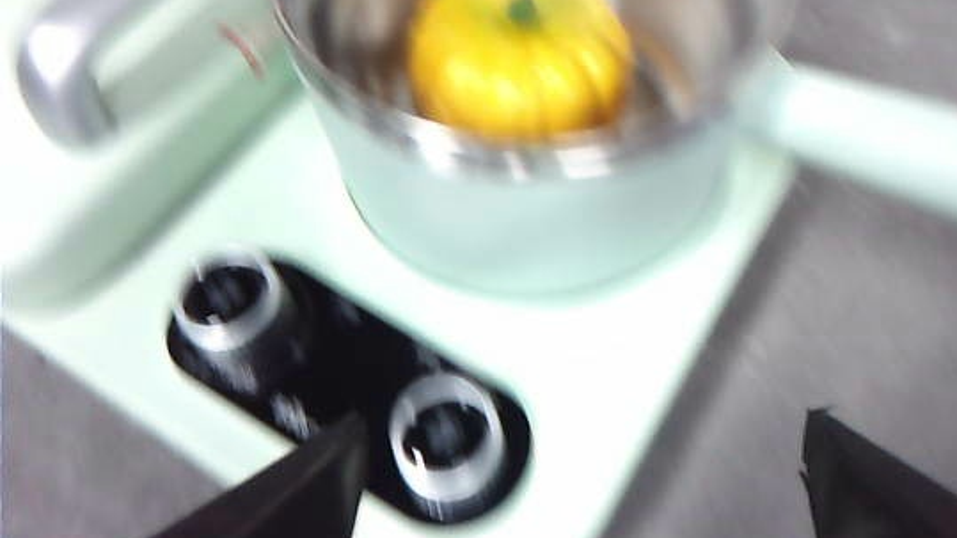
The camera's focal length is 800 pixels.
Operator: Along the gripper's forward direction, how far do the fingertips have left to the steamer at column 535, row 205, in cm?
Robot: 11.1 centimetres
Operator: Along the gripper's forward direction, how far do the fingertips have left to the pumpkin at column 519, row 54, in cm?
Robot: 17.5 centimetres
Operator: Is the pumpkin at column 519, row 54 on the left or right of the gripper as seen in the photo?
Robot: left
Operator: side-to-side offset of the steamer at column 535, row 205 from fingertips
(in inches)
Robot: left: 0.6 inches
